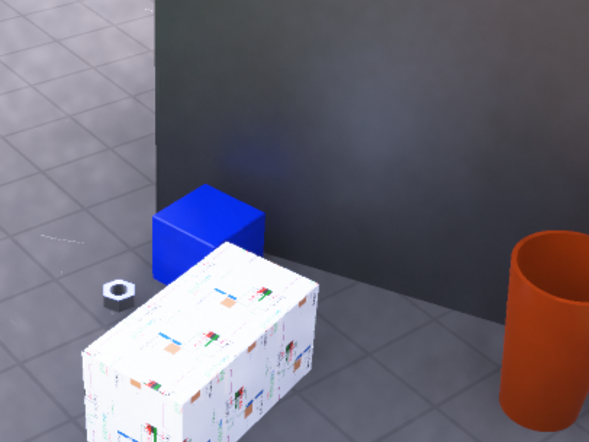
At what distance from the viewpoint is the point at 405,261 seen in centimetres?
79.1

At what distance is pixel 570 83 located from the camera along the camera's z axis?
2.229 ft

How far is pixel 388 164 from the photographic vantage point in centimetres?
75.7

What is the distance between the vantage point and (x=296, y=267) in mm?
825

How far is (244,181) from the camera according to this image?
0.810m

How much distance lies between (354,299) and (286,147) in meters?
0.112

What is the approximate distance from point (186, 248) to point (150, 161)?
0.174m

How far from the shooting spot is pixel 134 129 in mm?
961

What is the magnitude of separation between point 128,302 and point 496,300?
0.240 m

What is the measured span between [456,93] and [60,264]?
0.962 ft

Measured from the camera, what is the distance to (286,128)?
774 millimetres

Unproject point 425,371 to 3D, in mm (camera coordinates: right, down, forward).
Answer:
(82, 95, 744)

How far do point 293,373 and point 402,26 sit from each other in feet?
0.710

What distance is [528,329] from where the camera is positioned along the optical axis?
2.175 ft

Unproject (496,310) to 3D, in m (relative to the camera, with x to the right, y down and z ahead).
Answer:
(0.134, 0.059, 0.783)

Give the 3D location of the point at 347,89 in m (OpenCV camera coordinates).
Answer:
(0.033, -0.082, 0.740)

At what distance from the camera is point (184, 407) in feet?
2.013
